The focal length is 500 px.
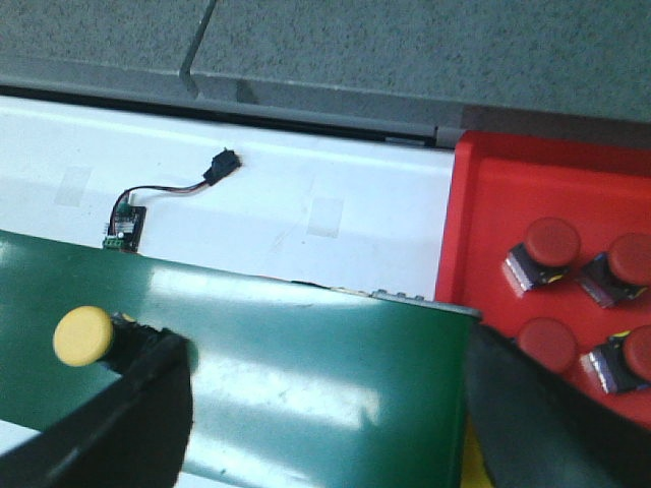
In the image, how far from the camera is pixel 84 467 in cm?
6.7

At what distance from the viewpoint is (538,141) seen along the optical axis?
0.435 metres

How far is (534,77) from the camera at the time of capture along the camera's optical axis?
0.394 metres

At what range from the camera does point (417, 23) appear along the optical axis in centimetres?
43.2

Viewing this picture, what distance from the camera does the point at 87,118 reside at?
0.569 meters

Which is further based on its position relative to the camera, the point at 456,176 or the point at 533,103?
the point at 456,176

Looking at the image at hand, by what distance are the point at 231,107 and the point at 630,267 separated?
0.387m

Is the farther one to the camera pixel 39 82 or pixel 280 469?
pixel 39 82

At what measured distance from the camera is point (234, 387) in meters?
0.368

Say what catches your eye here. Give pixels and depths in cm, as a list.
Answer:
- red tray (487,225): 45.2 cm
- wired black plug (219,163): 50.9 cm
- small green sensor board (126,223): 50.3 cm

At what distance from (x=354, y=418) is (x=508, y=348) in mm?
272

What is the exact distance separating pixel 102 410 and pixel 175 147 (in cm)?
48.7

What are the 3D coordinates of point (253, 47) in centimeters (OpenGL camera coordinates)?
(-6.1, 16.5, -44.9)

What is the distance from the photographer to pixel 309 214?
48.5 cm

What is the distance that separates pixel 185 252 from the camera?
48.9cm

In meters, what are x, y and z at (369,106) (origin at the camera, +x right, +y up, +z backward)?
(0.041, 0.109, -0.432)

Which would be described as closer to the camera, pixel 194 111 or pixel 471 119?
pixel 471 119

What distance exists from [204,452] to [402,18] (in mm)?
381
